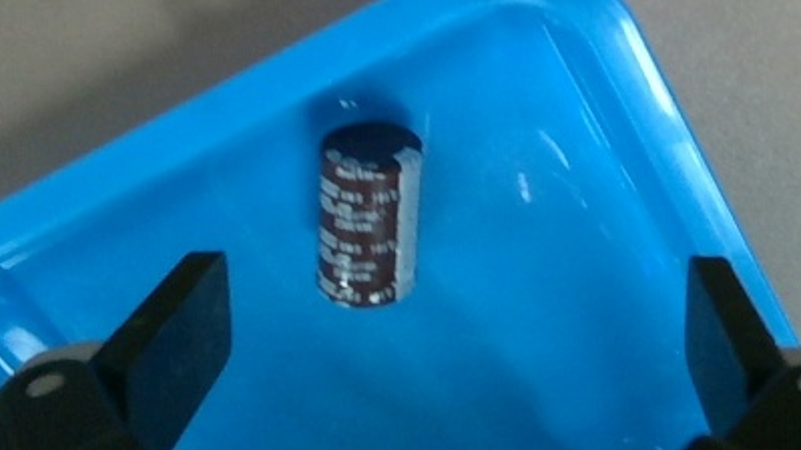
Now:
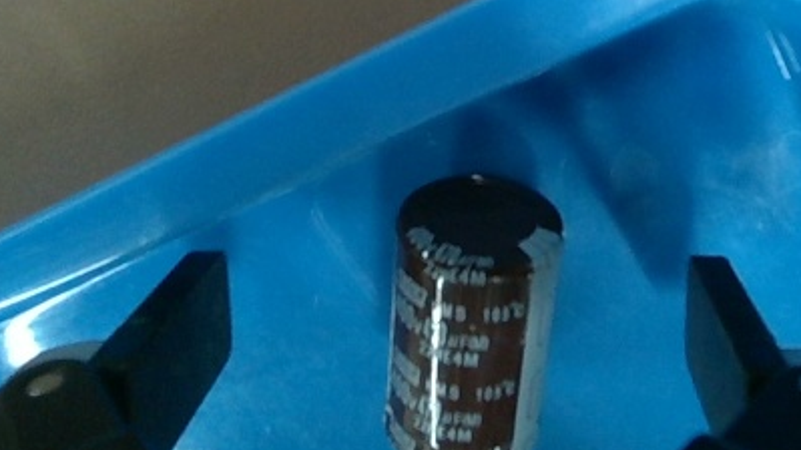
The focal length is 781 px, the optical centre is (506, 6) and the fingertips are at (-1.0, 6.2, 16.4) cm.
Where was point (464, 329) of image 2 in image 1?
[362, 208]
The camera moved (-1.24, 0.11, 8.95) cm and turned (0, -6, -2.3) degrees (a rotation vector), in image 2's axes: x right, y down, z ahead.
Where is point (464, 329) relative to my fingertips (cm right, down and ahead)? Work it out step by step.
Match in image 1: (362, 208)
Lens distortion: small
Corrected for the turn = (362, 208) rotated by (0, 6, 2.3) degrees = (437, 201)
Parallax in y = 201 - 329 = -128 px
Pixels from centre = 201 - 6 = 195 px
Depth = (focal length * move down - pixels from centre * move ahead) / parallax = (781 * 0.11 - 195 * 8.95) / (-128) = (85.91 - 1745.25) / (-128) = -1659.34 / (-128) = 13.0 cm
Right of the camera = (x - centre x) * depth / focal length = (464 - 506) * 13.0 / 781 = -0.7 cm
Down from the camera = (y - centre y) * depth / focal length = (329 - 6) * 13.0 / 781 = 5.4 cm
Offset = (right, down, depth) - fingertips = (-0.7, 5.4, 13.0) - (-1.0, 6.2, 16.4) = (0.3, -0.8, -3.4) cm
Between the fingers? maybe
